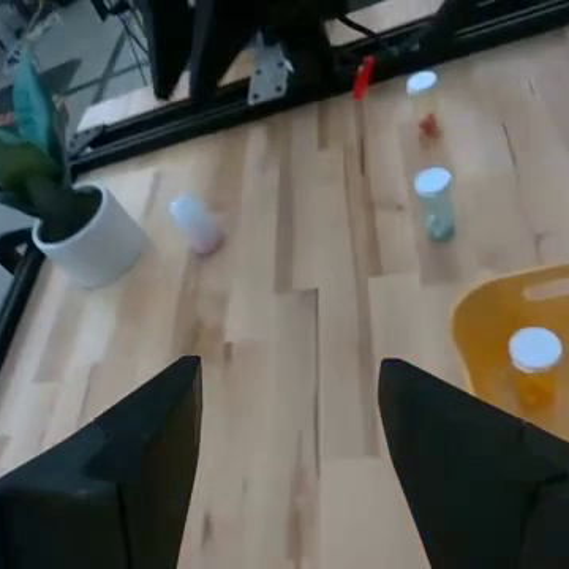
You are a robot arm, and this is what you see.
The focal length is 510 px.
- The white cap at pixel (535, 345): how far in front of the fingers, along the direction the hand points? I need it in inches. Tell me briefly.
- The white cap at pixel (535, 345): 6.5 inches.
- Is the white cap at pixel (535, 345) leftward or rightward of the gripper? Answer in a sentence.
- It's right for the white cap at pixel (535, 345).
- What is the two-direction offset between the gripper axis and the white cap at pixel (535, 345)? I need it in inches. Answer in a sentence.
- You'd move 6.0 inches right and 2.9 inches down.
